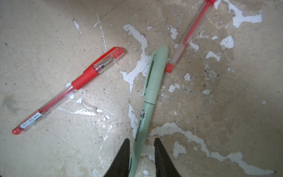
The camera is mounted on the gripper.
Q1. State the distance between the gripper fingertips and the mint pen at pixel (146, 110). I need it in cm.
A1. The mint pen at pixel (146, 110) is 3.0 centimeters away.

